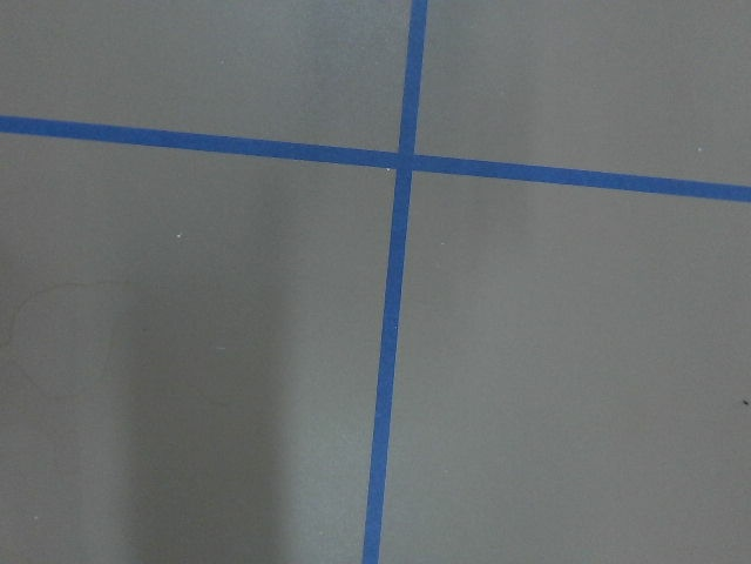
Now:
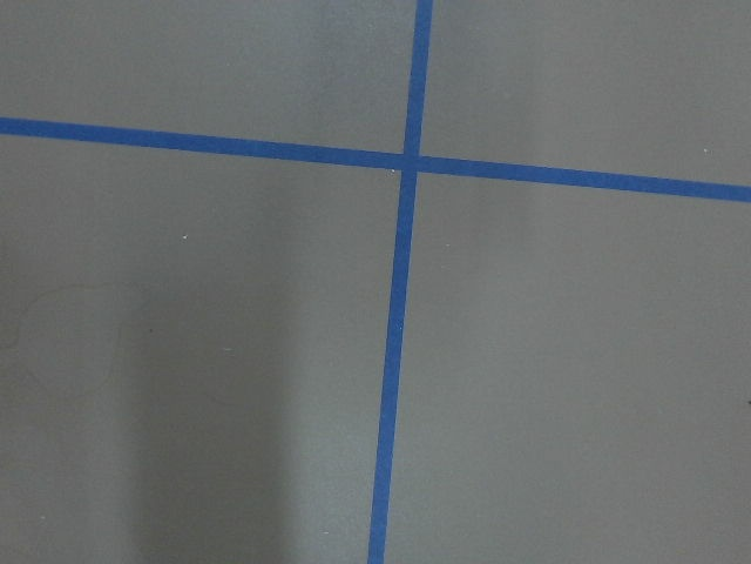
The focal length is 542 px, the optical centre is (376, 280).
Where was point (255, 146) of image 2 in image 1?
[249, 144]
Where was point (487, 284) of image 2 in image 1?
[482, 284]
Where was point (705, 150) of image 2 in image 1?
[701, 150]
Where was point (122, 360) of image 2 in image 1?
[116, 359]
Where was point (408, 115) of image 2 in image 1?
[404, 114]
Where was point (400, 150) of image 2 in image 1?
[395, 149]
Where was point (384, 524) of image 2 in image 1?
[379, 524]
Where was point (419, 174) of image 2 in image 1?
[414, 173]
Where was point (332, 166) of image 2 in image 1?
[327, 164]
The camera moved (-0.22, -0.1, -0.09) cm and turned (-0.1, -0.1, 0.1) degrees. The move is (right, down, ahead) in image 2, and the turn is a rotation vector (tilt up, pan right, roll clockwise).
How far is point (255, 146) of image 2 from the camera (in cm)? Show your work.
Same point in image 1: (249, 144)
Lens distortion: small
Corrected for the turn = (249, 144) rotated by (0.1, 0.1, -0.1) degrees = (250, 143)
Parallax in x = 250 − 255 = -5 px, too small to triangulate
Estimated depth ≈ 32.9 cm
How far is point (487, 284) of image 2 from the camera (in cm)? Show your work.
Same point in image 1: (482, 284)
Lens distortion: small
Corrected for the turn = (482, 284) rotated by (0.1, 0.1, -0.1) degrees = (483, 283)
Parallax in x = 483 − 487 = -4 px, too small to triangulate
Estimated depth ≈ 33.7 cm
